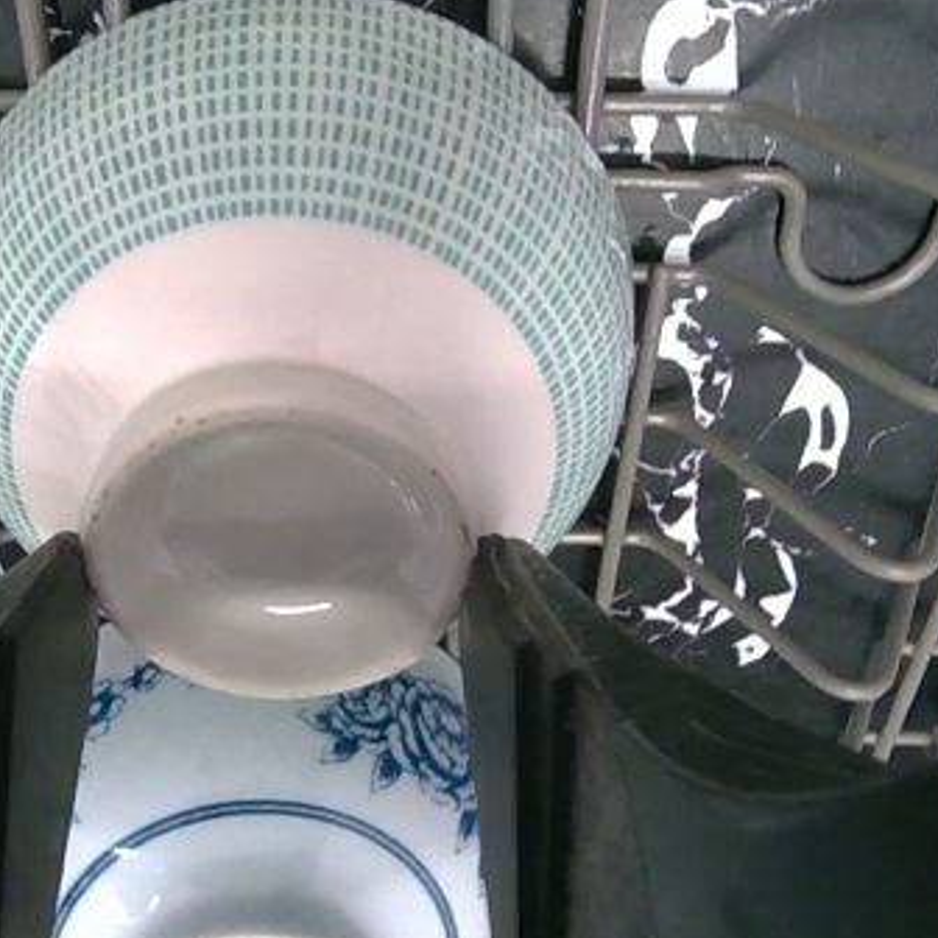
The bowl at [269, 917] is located 65 millimeters from the end effector's fingertips.
